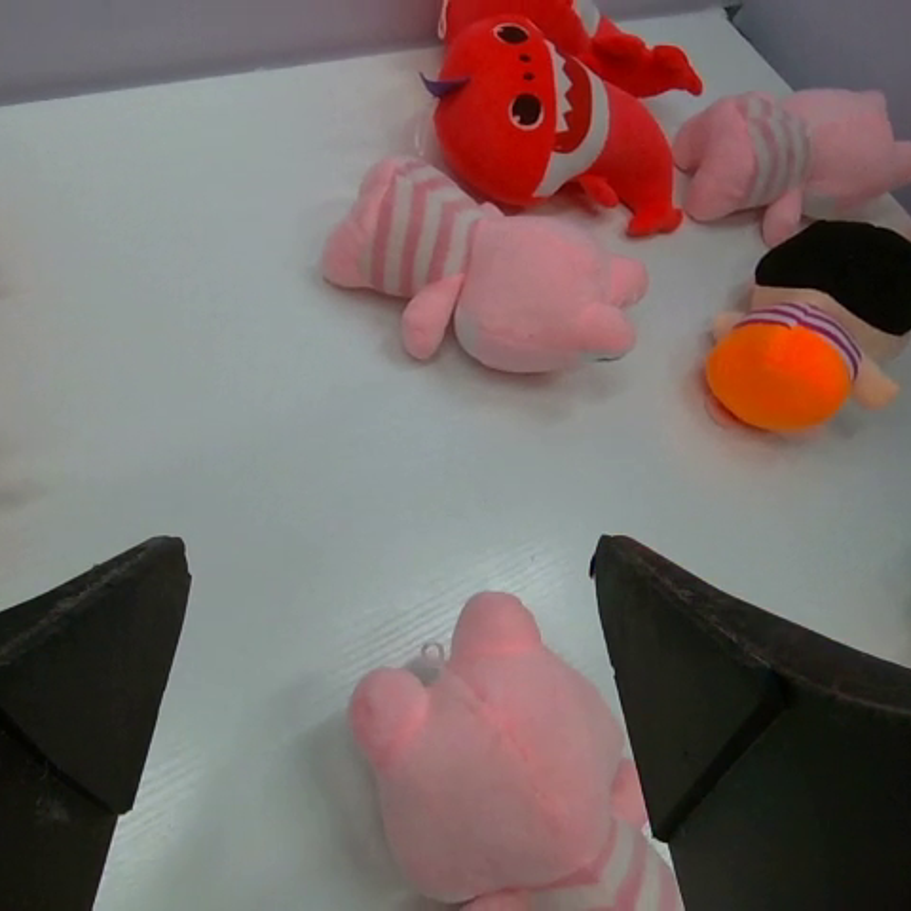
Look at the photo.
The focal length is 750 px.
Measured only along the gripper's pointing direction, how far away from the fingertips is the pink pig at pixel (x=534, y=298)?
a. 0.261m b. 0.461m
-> a
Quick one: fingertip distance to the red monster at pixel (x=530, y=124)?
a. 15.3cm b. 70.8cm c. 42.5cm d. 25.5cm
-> c
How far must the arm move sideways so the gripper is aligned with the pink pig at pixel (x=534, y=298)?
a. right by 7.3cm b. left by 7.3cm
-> a
